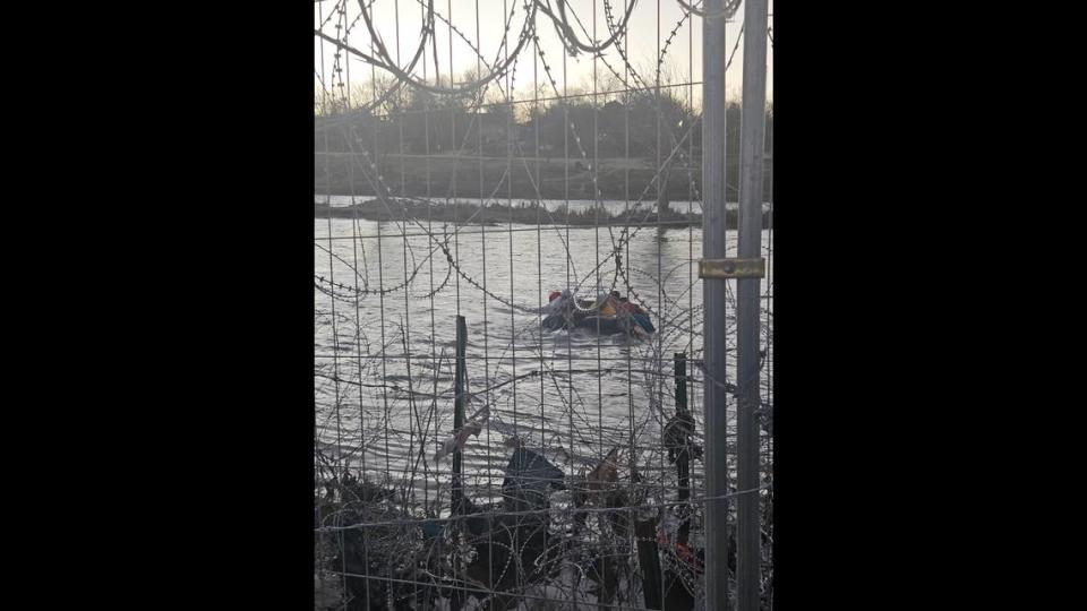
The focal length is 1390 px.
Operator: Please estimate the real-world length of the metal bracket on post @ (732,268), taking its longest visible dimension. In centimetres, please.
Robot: The span of the metal bracket on post @ (732,268) along its longest direction is 17 cm.
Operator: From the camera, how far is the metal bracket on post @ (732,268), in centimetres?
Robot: From where the picture was taken, the metal bracket on post @ (732,268) is about 355 cm away.
